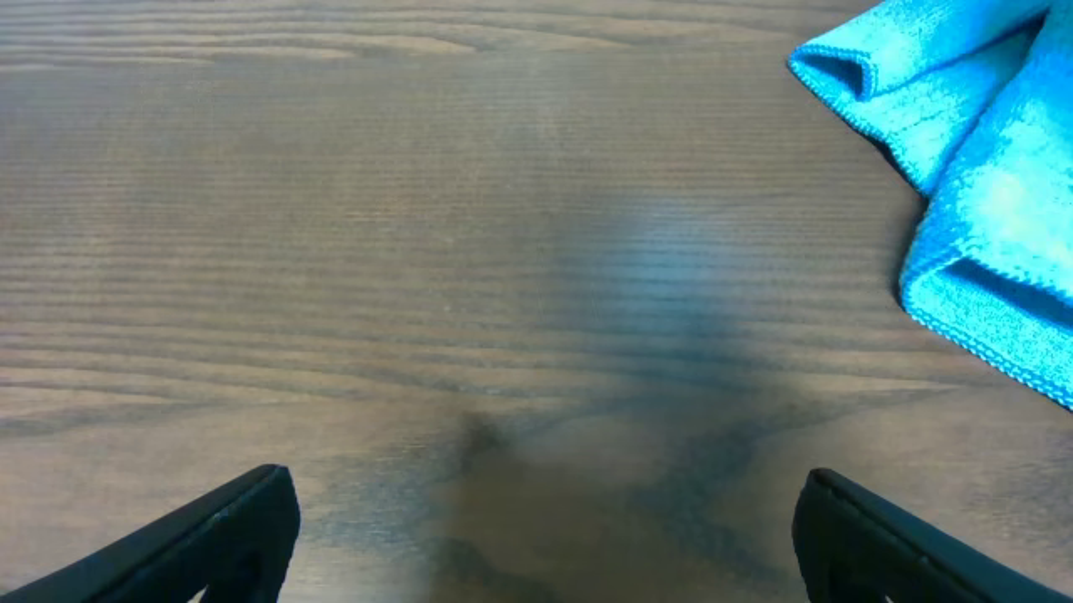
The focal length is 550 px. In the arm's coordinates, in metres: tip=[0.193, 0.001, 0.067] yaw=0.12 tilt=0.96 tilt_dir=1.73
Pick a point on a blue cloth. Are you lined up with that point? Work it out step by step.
Blue cloth: pixel (941, 74)
Spot straight below the gripper: (546, 540)
Offset right in the picture ≈ 0.176 m
Offset up in the picture ≈ 0.191 m
Picture right, in the arm's axes = (cos(yaw), sin(yaw)) = (cos(0.12), sin(0.12)) = (0.993, 0.120)
Picture up, in the arm's axes = (-sin(yaw), cos(yaw)) = (-0.120, 0.993)
Move = offset right × picture right + offset up × picture up = 0.176 × (0.993, 0.120) + 0.191 × (-0.120, 0.993) = (0.152, 0.211) m
Target = tip + move = (0.193, 0.001) + (0.152, 0.211) = (0.345, 0.212) m
Length of the move = √(0.152² + 0.211²) = 0.260 m
Lined up (within 0.02 m)? 0.260 ≥ 0.02, so no
